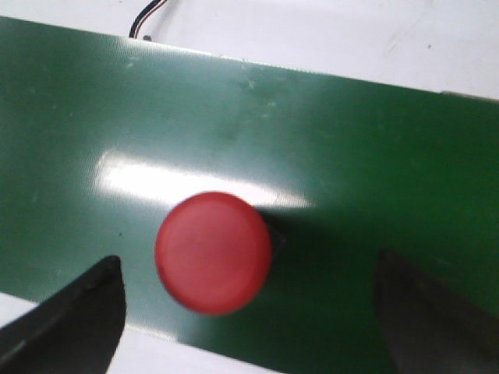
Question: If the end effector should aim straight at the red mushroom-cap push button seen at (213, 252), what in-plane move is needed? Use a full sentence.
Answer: Along its own axes, the gripper should go toward the red mushroom-cap push button seen at (213, 252) by 1.3 centimetres to the left and 0.7 centimetres up.

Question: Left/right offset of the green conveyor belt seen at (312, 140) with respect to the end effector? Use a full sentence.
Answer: Measured left/right from the fingertips, the green conveyor belt seen at (312, 140) sits 3.0 centimetres to the right.

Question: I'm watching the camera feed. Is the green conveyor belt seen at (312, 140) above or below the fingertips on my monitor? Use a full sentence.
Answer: In the shot, the green conveyor belt seen at (312, 140) is above the fingertips.

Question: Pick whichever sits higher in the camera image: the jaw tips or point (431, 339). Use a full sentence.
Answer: In the camera image, the jaw tips appear higher than point (431, 339).

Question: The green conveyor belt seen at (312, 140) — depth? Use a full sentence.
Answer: From the lens, the green conveyor belt seen at (312, 140) is about 19.8 centimetres away.

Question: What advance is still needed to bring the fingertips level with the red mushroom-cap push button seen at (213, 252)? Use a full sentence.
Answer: Along where the gripper points, the separation between its tips and the red mushroom-cap push button seen at (213, 252) is 0.6 centimetres.

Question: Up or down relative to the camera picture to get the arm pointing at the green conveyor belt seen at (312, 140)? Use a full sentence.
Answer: To aim directly at the green conveyor belt seen at (312, 140), the end effector must shift, in its own camera frame, up.

